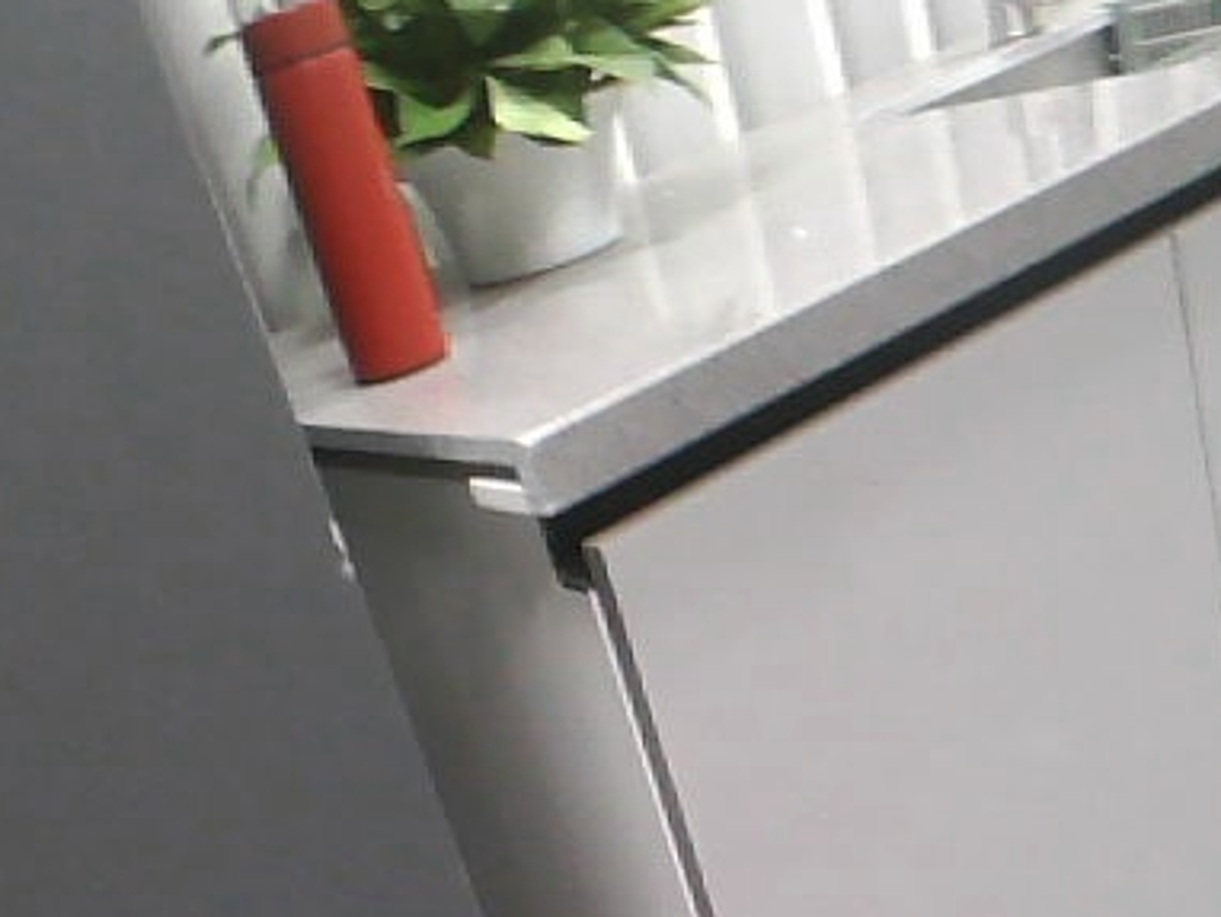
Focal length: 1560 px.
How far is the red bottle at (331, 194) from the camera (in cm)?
113.2
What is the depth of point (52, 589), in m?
0.57
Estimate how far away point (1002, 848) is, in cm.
108.5
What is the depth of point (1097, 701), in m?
1.12
